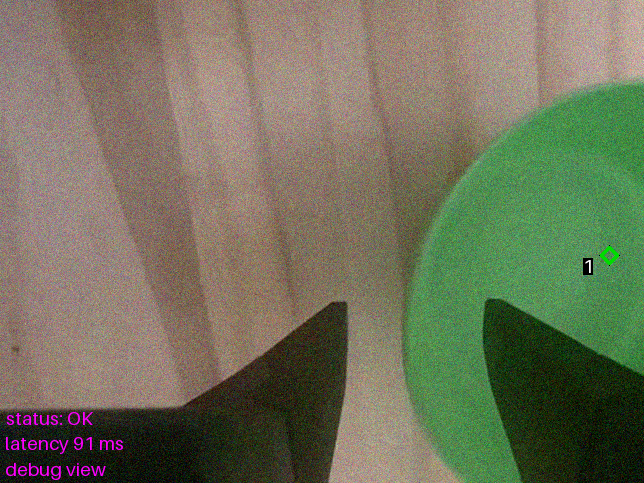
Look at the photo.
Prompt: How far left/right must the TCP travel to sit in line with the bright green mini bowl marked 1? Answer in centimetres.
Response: Maybe 7 centimeters to the right.

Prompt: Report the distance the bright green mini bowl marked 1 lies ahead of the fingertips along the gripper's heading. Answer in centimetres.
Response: 5 centimeters.

